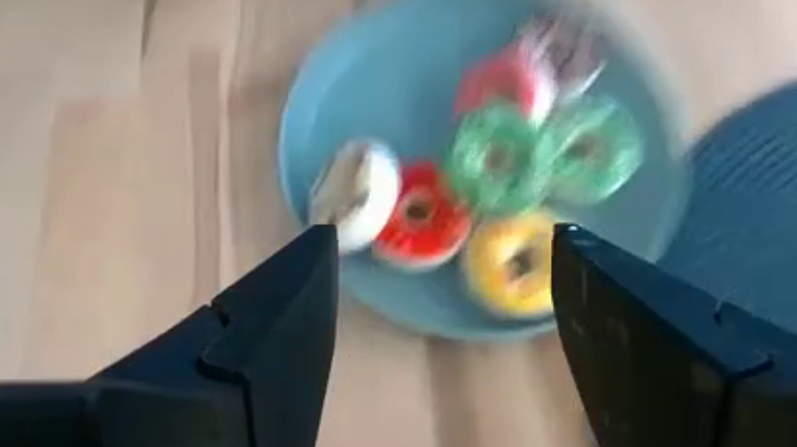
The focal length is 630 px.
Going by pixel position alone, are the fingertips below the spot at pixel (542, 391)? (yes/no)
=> No.
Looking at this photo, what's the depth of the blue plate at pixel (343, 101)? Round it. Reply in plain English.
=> Looking through the camera, the blue plate at pixel (343, 101) is about 13in away.
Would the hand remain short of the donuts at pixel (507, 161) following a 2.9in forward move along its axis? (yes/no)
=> Yes
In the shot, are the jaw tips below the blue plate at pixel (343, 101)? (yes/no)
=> Yes.
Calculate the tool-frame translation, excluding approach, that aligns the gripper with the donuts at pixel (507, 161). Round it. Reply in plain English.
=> To center the donuts at pixel (507, 161) on the tool axis, the gripper moves 2in to the right and 2in down.
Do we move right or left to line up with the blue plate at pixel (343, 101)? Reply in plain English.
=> The side of the gripper that the blue plate at pixel (343, 101) is on is the left.
